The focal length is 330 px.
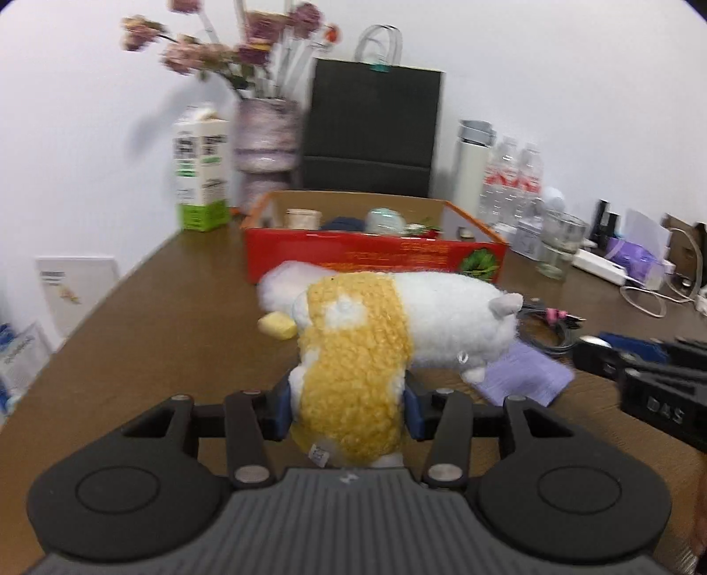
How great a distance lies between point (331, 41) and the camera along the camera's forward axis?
15.78 inches

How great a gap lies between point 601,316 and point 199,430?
52.5 centimetres

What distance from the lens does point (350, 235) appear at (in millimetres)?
364

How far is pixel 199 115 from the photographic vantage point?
45.6 cm

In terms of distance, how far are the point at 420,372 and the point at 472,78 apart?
67.7 centimetres

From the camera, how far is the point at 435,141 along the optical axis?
1.849 feet

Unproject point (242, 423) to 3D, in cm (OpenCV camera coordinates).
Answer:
(-2.9, 3.4, 8.1)

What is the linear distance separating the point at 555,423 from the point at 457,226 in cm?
49.7

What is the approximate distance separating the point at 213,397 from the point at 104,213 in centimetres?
81.6

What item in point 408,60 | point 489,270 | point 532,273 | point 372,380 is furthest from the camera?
point 408,60

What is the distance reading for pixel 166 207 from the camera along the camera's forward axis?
724 mm

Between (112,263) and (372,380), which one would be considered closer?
(372,380)

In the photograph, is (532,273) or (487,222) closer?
(532,273)

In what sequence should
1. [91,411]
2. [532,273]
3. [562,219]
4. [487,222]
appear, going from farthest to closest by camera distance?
1. [487,222]
2. [532,273]
3. [562,219]
4. [91,411]

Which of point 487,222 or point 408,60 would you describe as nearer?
point 408,60

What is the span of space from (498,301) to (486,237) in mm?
329

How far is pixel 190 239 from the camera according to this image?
0.513 meters

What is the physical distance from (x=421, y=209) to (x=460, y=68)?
0.368 m

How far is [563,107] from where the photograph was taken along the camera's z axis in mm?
604

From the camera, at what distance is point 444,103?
2.047ft

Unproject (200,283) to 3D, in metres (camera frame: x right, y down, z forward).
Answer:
(-0.186, -0.016, 0.382)

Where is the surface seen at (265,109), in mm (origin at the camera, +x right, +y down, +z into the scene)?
(-155, -341, 520)

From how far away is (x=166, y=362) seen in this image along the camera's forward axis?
0.256 m
